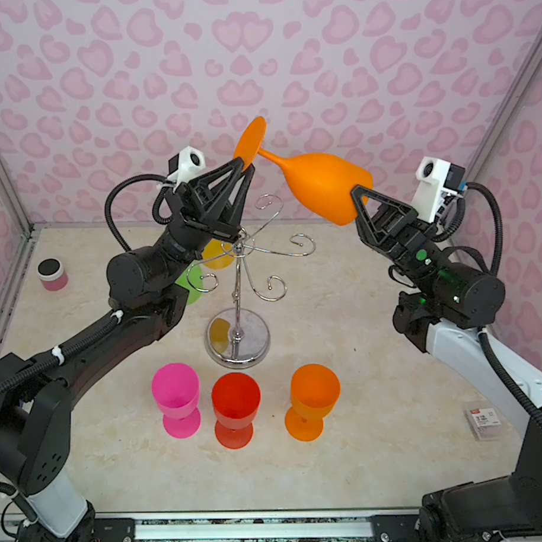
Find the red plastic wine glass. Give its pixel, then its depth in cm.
(235, 399), 78.5 cm
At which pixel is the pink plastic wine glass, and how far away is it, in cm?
(176, 388), 79.3 cm
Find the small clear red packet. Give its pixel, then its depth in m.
(485, 423), 0.850 m
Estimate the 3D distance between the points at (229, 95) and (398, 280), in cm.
58.0
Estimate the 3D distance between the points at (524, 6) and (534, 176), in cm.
33.6
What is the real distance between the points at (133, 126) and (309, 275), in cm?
55.9
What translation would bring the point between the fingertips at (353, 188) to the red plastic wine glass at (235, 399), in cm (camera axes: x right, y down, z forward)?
-13.9, 33.8, 22.2
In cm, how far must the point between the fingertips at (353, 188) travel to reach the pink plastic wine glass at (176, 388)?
46.4
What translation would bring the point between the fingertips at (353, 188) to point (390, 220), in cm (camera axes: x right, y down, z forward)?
5.0, 4.0, 0.8
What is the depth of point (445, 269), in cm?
57.1
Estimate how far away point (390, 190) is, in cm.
118.8
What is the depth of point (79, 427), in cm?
88.1
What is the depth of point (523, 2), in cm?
83.6
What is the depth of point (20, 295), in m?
1.099
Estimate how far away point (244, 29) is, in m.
0.887
